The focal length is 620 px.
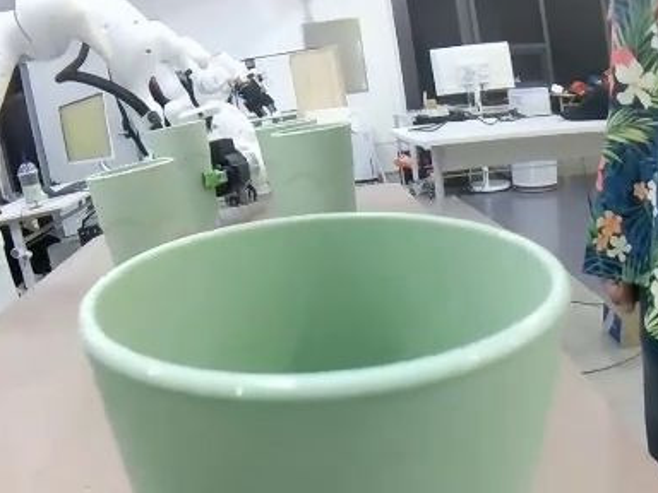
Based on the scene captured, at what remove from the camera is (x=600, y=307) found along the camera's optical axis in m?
2.628

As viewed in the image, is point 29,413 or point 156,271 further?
point 29,413

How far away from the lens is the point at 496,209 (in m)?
4.809

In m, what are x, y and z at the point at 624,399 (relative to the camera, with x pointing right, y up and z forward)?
(1.012, -0.494, 1.880)

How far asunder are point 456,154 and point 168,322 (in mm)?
1822

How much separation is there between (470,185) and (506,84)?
0.980 m

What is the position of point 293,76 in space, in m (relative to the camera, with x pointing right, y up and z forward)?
(-0.145, 0.739, 2.590)

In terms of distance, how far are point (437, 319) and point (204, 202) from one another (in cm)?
81.4

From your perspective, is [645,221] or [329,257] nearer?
[329,257]

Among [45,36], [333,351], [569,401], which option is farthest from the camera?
[45,36]

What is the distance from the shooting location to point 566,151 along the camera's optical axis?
1873 millimetres

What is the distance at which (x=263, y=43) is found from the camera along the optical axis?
5931 millimetres

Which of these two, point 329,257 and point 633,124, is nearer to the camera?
point 329,257

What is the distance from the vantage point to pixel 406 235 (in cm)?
11.9

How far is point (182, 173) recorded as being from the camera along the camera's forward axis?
879 millimetres

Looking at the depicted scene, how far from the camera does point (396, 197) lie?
1043 mm

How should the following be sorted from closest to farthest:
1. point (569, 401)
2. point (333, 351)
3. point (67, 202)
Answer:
1. point (333, 351)
2. point (569, 401)
3. point (67, 202)

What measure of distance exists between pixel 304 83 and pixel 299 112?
130mm

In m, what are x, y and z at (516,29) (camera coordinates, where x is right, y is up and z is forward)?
(2.081, 2.443, 6.375)

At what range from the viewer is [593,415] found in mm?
344

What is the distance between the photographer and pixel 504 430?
2.76 inches

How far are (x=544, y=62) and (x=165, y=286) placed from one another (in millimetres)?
7185

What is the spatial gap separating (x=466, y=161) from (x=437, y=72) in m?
3.663
